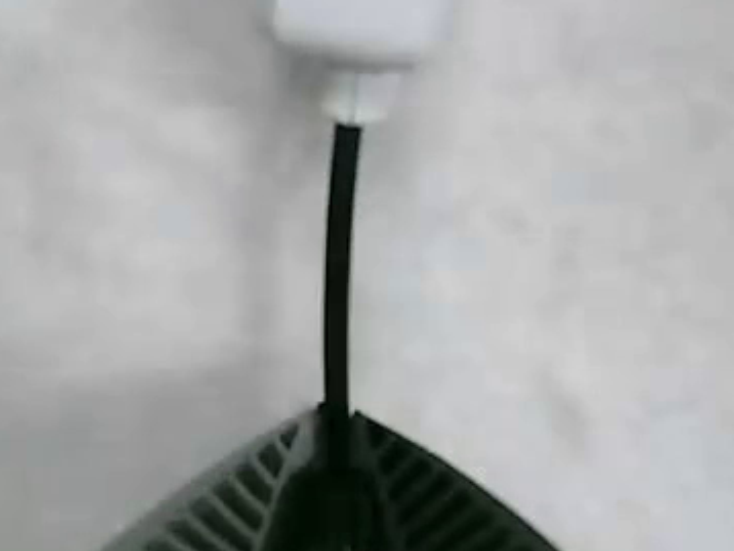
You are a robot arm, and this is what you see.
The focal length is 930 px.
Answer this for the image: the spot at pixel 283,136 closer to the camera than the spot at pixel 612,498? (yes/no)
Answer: yes
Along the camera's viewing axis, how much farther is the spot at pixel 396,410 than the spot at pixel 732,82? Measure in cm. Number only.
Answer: 2.1
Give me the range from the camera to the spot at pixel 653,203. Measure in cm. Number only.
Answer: 12.2
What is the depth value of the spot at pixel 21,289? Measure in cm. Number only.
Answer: 12.6
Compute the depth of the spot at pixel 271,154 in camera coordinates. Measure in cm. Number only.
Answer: 11.7
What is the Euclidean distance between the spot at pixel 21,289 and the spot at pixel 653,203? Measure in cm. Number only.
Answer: 8.5
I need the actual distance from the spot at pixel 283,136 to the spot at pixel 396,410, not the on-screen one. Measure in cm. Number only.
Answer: 4.4
